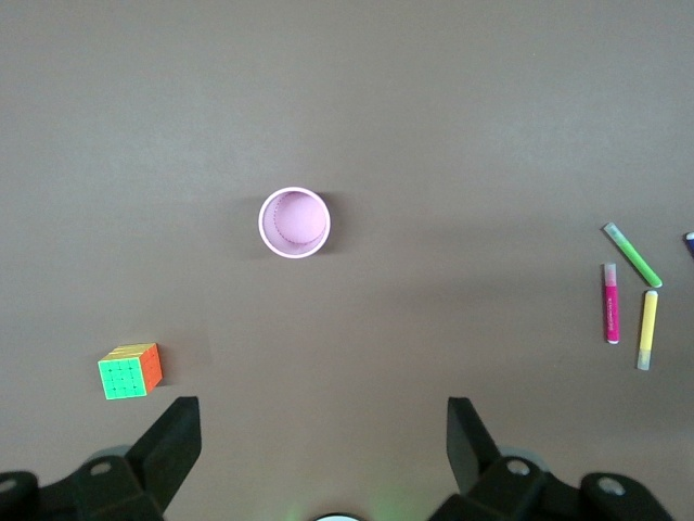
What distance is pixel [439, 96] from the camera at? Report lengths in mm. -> 605 mm
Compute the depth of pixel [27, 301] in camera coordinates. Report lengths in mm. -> 633 mm
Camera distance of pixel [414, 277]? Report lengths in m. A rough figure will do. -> 0.65 m
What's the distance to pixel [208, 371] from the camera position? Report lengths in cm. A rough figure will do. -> 66 cm
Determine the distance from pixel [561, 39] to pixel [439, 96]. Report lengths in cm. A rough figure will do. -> 19 cm
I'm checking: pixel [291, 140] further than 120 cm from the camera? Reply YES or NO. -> NO
